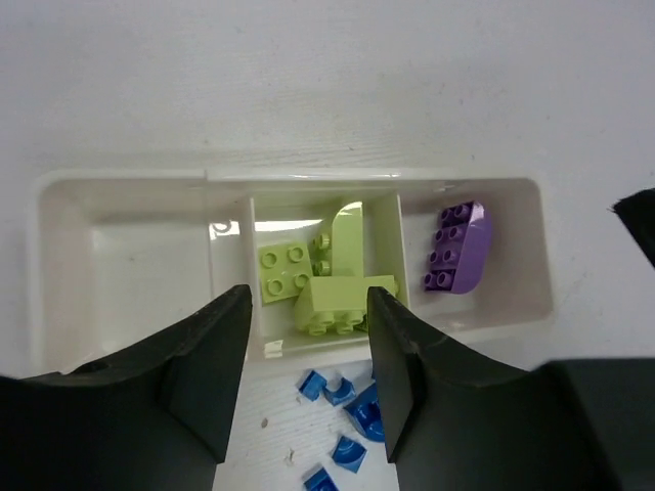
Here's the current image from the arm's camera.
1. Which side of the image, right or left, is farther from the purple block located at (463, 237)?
left
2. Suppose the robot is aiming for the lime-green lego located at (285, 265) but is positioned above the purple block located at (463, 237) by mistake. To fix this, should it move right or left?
left
